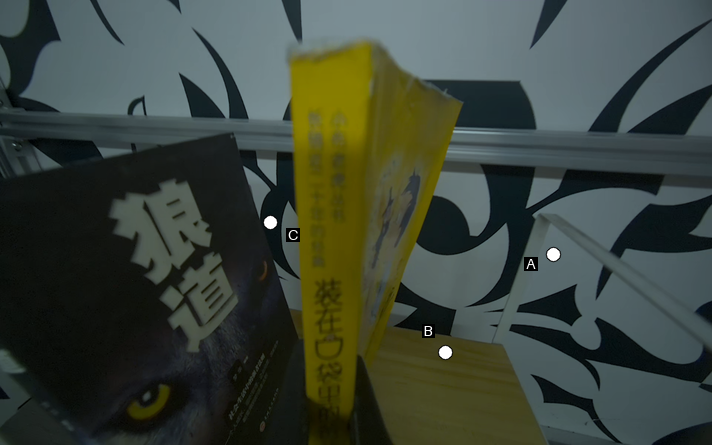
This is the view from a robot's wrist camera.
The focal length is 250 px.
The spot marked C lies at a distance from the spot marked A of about 38.9 centimeters.
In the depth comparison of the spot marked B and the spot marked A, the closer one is the spot marked B.
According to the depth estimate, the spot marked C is 38.3 centimeters from the camera.
